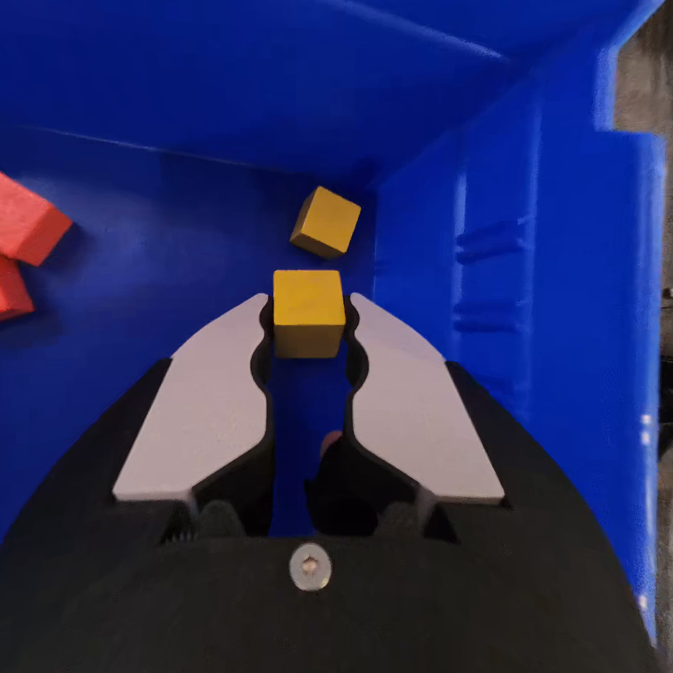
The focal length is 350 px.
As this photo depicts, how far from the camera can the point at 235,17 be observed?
0.258 feet

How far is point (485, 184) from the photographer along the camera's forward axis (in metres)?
0.112

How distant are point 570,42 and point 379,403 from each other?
0.101 m

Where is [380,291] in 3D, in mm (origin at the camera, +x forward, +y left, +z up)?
(162, -20, 21)

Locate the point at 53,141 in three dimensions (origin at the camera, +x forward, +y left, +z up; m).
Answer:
(0.117, 0.103, 0.071)

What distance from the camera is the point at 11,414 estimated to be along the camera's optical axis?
4.61 inches

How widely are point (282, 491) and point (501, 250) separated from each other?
0.424 ft

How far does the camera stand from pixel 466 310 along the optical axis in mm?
120

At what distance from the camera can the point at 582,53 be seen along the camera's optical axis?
0.087 metres

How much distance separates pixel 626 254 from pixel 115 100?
0.147m

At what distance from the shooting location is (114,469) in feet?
0.211

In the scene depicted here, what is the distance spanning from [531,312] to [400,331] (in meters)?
0.035

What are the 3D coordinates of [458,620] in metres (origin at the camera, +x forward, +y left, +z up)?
(0.048, -0.015, -0.036)

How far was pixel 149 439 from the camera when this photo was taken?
7.0cm

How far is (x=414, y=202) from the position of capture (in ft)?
0.465

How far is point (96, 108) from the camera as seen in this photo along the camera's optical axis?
0.351ft
